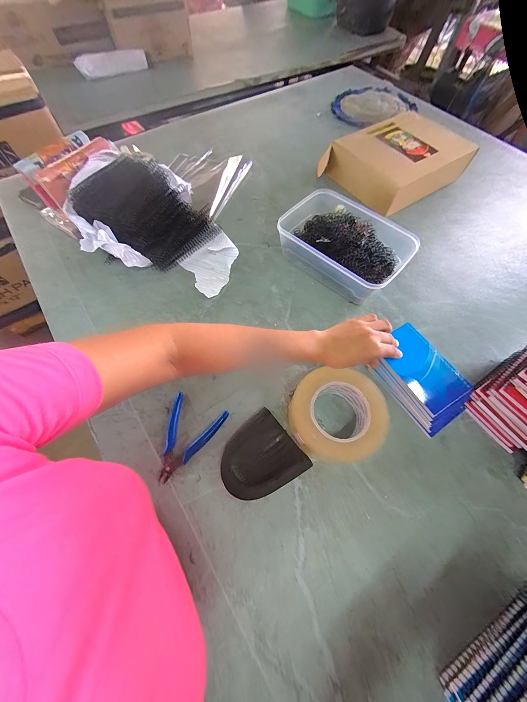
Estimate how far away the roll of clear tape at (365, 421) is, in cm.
36.9
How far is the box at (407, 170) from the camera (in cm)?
62.8
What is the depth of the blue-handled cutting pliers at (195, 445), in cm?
37.3
